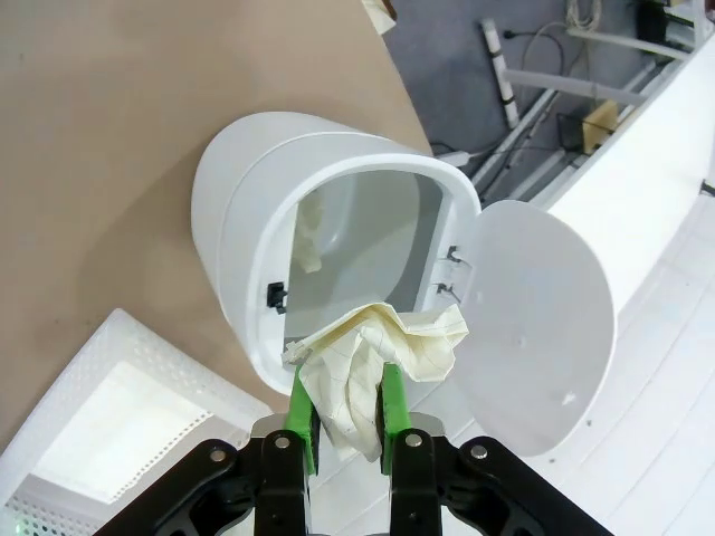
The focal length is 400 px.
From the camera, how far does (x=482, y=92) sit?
4.838 ft

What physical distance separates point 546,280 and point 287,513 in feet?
0.456

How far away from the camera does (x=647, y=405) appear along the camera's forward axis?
1.141m

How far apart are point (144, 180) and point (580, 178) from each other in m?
0.548

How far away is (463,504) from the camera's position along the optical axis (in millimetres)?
93

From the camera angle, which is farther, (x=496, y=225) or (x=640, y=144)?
(x=640, y=144)

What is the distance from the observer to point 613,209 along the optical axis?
0.622m

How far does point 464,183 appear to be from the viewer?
190 mm

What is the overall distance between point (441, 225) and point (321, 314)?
118mm

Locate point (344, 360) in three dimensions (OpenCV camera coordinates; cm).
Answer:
(-0.4, 2.4, 12.3)

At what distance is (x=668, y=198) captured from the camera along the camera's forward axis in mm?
800

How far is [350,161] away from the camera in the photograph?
152 mm

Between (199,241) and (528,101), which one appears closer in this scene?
(199,241)

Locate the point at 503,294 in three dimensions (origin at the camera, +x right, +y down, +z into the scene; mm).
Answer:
(72, 7, 191)

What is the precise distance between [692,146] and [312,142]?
44.71 inches

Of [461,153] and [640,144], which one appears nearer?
[640,144]

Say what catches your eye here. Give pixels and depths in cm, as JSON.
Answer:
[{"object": "small white bin", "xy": [280, 257], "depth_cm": 16.7}]

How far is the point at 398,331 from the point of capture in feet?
0.421
